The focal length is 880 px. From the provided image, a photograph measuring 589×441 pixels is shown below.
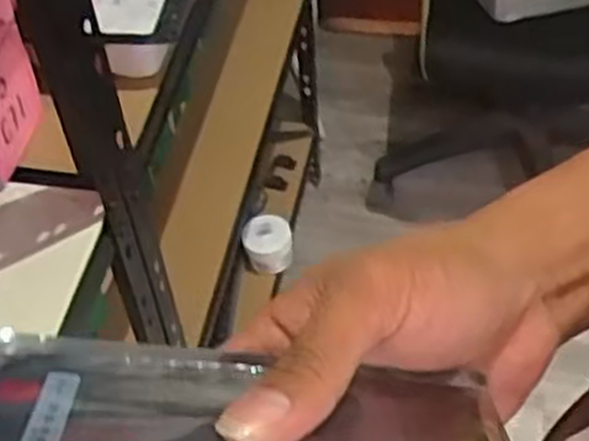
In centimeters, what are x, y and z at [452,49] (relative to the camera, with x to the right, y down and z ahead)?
(22.8, -24.6, 129.1)

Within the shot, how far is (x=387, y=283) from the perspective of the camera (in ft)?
0.89

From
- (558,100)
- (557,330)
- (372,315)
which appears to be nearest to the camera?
(372,315)

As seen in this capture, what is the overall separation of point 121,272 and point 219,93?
71.3 centimetres

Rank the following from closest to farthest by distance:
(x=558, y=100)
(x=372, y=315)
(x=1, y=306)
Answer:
1. (x=372, y=315)
2. (x=1, y=306)
3. (x=558, y=100)

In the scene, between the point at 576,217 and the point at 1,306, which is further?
the point at 1,306

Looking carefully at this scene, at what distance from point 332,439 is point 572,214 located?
0.407ft

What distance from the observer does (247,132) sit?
147.3cm

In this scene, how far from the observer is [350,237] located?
1734mm

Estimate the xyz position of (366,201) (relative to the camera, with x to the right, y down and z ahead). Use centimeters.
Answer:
(13.9, -3.6, 172.3)

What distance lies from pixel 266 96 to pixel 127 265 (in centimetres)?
77.6

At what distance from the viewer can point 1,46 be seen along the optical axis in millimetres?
682

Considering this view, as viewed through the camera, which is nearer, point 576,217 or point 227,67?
point 576,217

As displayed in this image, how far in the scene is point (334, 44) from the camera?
6.723 ft

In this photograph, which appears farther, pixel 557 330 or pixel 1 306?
pixel 1 306

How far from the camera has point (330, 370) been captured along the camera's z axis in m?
0.26

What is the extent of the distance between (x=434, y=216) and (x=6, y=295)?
1.10 metres

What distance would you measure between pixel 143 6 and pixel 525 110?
958 millimetres

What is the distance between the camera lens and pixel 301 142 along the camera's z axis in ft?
5.37

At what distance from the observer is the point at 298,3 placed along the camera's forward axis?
1463 mm

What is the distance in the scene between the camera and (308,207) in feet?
5.80

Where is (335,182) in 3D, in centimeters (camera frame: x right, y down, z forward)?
(8.3, -7.6, 180.3)

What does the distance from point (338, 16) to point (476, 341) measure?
184.1cm
